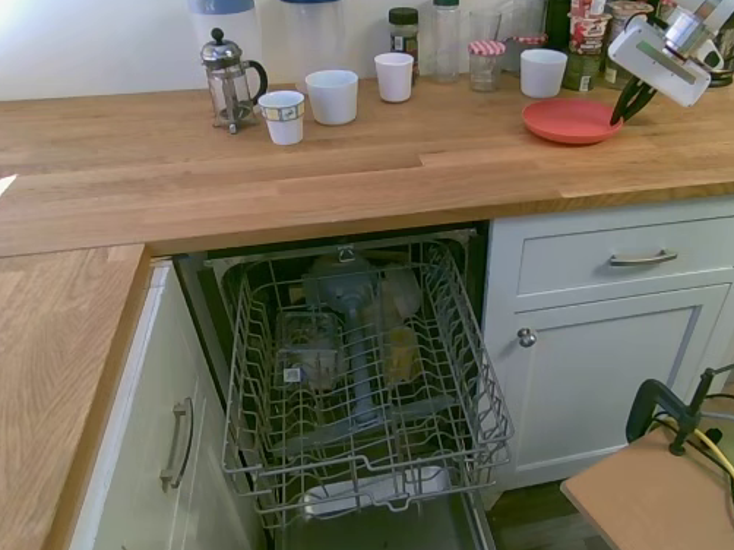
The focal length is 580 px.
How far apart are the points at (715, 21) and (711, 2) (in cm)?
3.3
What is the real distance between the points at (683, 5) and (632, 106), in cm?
21.1
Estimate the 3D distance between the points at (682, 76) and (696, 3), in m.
0.172
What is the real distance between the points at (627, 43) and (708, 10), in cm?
14.7
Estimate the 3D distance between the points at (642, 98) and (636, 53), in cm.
9.1
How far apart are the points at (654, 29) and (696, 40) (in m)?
0.073
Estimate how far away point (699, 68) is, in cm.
103.3
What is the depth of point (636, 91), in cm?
107.7
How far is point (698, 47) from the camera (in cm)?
99.8
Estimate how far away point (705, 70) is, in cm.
103.5
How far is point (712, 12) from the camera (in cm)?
89.3
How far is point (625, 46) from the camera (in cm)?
102.1
